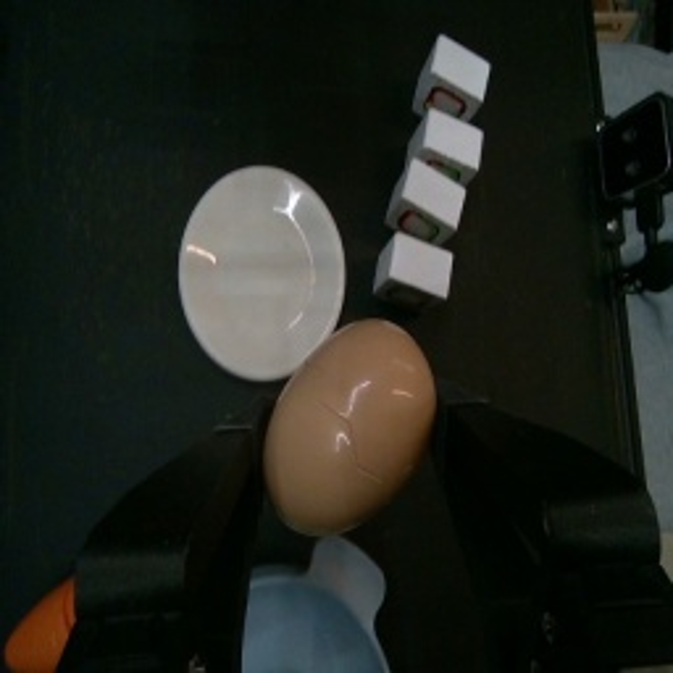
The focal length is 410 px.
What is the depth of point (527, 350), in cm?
28.9
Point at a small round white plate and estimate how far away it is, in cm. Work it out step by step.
Location: (264, 269)
Opposite edges: (180, 273), (343, 273)
Size in the image = 343 - 180 = 163 px
Real size ~ 10.1 cm
Distance from the camera = focal length * real size / size in the image = 410 * 10.1 / 163 = 25.4 cm
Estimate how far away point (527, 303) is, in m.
0.295
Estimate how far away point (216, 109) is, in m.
0.270
